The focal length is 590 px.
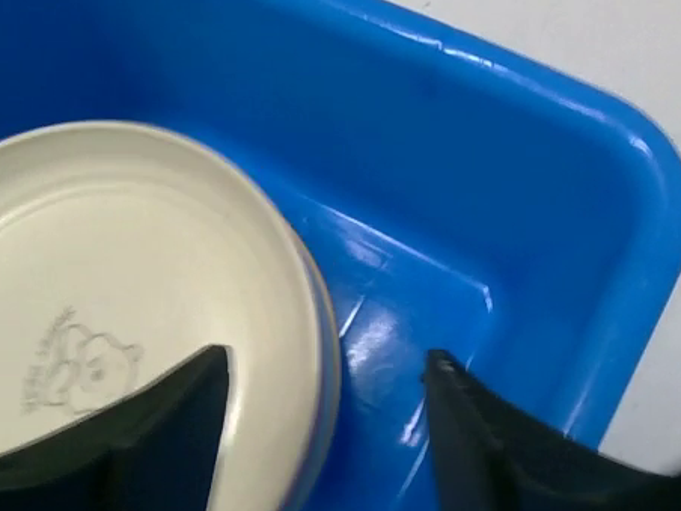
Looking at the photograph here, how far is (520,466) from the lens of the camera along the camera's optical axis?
0.239 feet

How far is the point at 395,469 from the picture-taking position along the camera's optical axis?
27.7cm

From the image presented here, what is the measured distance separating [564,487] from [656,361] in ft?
0.866

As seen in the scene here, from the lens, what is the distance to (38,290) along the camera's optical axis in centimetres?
24.2

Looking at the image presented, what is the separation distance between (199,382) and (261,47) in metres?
0.180

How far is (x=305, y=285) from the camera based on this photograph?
0.220m

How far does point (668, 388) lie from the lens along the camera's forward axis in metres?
0.284

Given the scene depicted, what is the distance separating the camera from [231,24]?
10.07 inches

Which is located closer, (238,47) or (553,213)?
(553,213)

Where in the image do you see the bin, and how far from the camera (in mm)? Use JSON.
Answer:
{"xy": [538, 154], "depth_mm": 221}

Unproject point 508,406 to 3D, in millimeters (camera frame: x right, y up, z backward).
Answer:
(29, -26, -100)

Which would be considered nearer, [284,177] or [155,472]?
[155,472]

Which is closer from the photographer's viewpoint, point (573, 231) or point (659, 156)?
point (659, 156)

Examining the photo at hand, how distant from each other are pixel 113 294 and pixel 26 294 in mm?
38

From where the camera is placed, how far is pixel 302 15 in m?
0.230

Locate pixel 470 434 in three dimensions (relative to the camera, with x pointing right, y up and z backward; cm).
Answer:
(2.0, -2.7, -8.8)

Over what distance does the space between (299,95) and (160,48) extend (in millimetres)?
80

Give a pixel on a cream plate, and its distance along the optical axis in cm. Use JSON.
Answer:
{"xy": [56, 335], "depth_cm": 23.5}

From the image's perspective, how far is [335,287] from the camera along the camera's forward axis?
309mm
